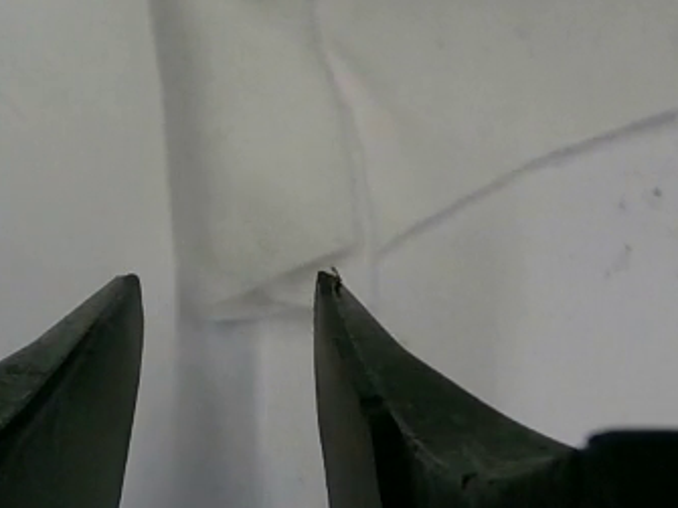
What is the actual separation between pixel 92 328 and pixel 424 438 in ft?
0.182

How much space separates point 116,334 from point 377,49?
103 mm

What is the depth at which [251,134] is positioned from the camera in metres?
0.191

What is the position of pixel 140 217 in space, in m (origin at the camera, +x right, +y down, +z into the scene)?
(-0.048, -0.009, 0.190)

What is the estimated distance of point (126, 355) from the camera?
0.135 meters

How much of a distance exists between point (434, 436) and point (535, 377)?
0.149 metres

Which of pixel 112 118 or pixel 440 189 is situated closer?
pixel 112 118

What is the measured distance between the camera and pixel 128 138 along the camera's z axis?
0.608ft

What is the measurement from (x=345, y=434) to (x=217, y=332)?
104 mm

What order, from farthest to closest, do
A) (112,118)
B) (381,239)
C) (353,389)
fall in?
(381,239), (112,118), (353,389)

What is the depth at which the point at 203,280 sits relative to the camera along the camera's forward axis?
19.7 centimetres

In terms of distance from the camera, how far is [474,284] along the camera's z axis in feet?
0.696

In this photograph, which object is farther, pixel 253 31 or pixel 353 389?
pixel 253 31

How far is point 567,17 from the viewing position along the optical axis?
200mm

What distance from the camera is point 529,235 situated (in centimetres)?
21.2

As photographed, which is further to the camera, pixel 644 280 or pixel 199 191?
pixel 644 280

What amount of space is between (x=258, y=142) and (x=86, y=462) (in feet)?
0.343

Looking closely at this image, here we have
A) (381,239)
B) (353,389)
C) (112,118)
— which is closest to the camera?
(353,389)

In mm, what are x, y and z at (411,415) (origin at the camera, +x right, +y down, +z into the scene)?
(8, 17, 87)

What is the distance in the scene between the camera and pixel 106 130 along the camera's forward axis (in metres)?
0.184

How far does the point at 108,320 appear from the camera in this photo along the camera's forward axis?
11.8cm

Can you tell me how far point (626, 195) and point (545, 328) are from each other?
0.133 feet

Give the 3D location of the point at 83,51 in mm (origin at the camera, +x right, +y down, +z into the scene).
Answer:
(-60, -47, 179)
